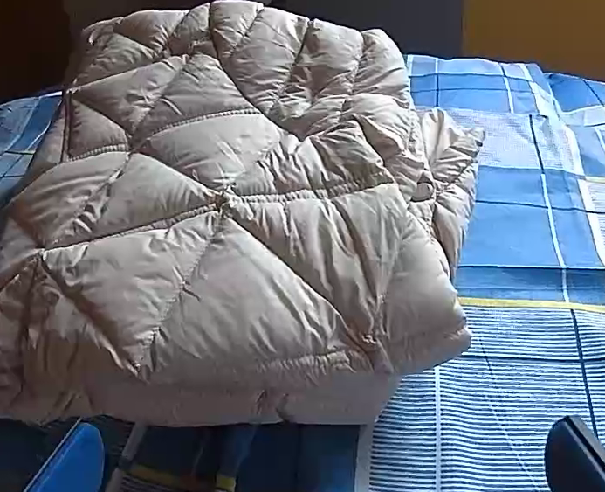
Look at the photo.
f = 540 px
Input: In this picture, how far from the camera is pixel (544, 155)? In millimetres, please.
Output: Roughly 448 millimeters from the viewpoint.
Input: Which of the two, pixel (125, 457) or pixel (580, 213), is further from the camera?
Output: Pixel (580, 213), I'd say.
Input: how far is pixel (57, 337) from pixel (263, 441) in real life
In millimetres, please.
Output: roughly 118 millimeters
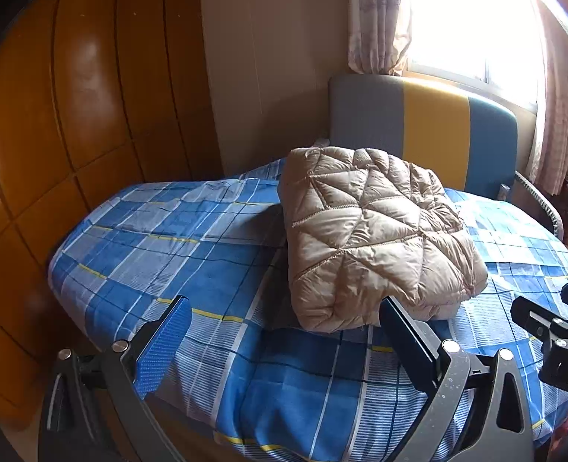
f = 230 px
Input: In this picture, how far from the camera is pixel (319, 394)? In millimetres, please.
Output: Roughly 203 millimeters from the viewpoint.
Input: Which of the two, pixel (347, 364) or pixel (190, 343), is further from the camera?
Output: Pixel (190, 343), I'd say.
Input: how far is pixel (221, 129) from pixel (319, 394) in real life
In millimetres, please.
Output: roughly 1870 millimeters
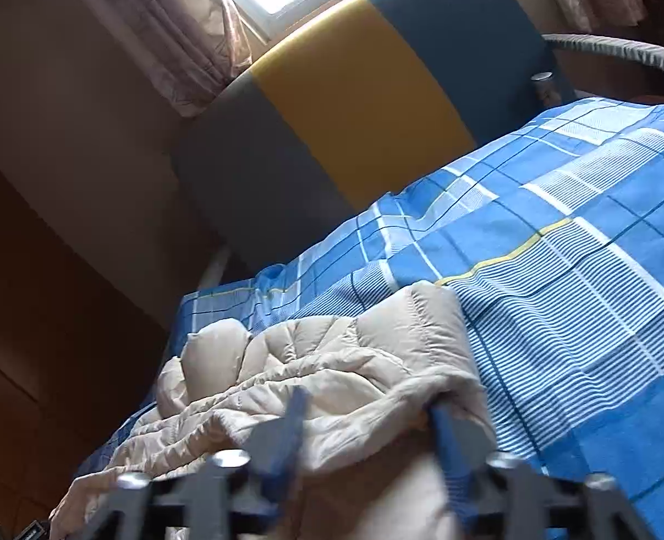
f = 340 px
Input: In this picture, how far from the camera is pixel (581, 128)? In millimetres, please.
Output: Roughly 384 millimeters from the viewpoint.
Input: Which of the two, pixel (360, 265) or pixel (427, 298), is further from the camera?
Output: Pixel (360, 265), I'd say.
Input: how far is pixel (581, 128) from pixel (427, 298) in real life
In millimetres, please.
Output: roughly 438 millimeters
